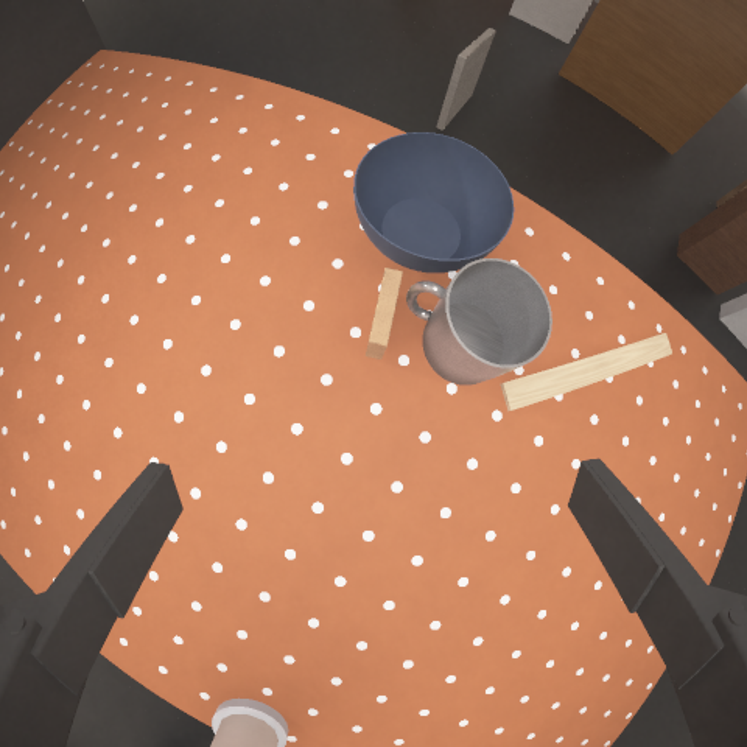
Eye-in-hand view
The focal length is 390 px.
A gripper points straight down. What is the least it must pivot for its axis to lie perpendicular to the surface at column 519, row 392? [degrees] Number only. 0
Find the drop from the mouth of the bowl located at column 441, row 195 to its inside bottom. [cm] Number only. 8.1
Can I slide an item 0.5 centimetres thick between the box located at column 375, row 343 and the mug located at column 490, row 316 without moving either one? Yes.
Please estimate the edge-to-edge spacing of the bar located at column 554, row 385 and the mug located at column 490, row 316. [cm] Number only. 1.3
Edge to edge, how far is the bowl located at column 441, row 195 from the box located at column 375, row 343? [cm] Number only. 0.9
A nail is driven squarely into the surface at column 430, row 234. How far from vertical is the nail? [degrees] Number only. 0
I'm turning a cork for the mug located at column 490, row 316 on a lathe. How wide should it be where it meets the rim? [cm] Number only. 9.1
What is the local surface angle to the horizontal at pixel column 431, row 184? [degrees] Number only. 54
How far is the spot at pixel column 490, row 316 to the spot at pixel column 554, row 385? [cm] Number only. 10.5
